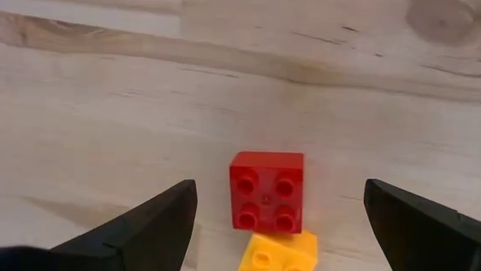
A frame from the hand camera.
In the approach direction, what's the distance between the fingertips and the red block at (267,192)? approx. 0.010 m
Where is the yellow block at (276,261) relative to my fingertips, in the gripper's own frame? left 0.002 m / down 0.041 m / forward 0.006 m
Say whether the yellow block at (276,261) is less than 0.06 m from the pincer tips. yes
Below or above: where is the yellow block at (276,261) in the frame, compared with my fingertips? below
